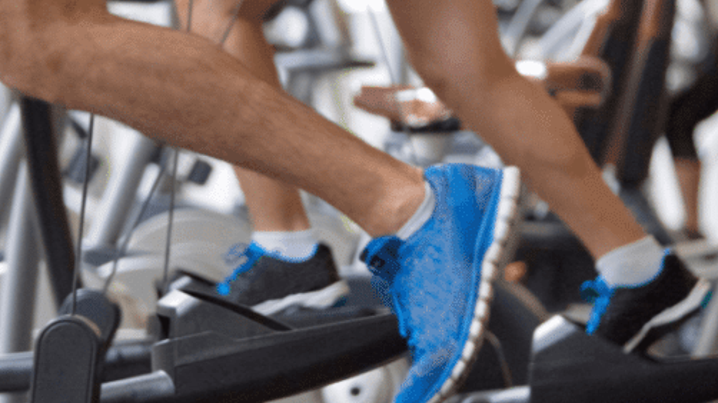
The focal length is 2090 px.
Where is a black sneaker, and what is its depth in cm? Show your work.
Location: (645, 306)
Endpoints: (588, 326), (710, 282)
Size in pixels = sqrt((710 - 588)^2 + (326 - 282)^2) = 130 px
Real size ≈ 17.7 cm
Depth = focal length * real size / size in pixels = 2090 * 17.7 / 130 = 284.6 cm
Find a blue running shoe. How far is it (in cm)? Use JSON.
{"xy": [446, 279], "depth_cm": 240.2}
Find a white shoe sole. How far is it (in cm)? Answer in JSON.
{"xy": [481, 296], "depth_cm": 240.5}
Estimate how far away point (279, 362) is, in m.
2.704
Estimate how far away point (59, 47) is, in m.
2.307
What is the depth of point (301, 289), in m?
3.167
